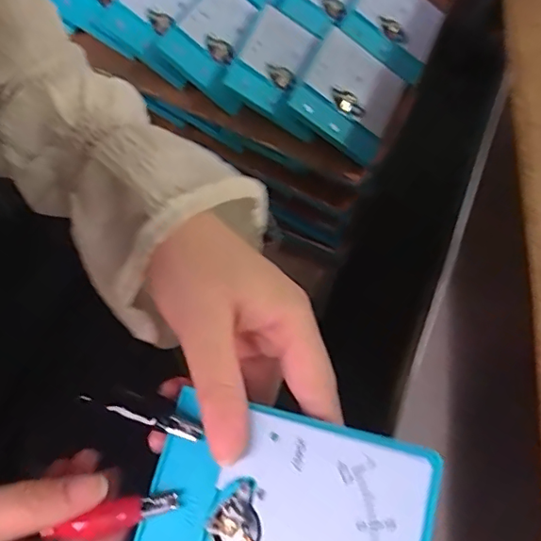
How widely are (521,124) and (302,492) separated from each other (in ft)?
0.715

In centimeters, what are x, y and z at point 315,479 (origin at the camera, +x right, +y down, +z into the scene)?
(1.7, 8.1, 20.6)

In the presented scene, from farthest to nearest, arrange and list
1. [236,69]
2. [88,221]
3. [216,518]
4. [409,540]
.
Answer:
[236,69] → [88,221] → [216,518] → [409,540]

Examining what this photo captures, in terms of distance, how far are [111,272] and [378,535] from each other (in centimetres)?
15.9

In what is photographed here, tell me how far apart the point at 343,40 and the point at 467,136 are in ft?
0.532

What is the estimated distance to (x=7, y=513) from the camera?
0.682 ft

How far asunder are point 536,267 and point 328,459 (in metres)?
0.132

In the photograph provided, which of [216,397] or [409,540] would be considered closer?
[409,540]

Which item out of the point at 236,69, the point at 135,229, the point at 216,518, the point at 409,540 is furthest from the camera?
the point at 236,69

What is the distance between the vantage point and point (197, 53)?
1.640 ft

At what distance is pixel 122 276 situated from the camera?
238 mm

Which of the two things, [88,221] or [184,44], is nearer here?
[88,221]

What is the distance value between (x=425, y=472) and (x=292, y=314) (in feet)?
0.264

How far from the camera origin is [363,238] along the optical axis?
599 millimetres

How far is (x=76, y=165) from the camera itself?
282 millimetres

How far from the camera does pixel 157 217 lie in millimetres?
230

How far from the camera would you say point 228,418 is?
216 millimetres

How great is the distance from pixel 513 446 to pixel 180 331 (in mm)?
215

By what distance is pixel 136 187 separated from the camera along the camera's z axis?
0.785ft

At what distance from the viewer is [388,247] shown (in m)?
0.585

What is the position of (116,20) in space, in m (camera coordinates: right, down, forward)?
(-0.149, -0.242, 0.497)

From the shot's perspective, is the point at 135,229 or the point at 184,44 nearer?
the point at 135,229

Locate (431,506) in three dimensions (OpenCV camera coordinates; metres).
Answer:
(0.056, 0.084, 0.190)
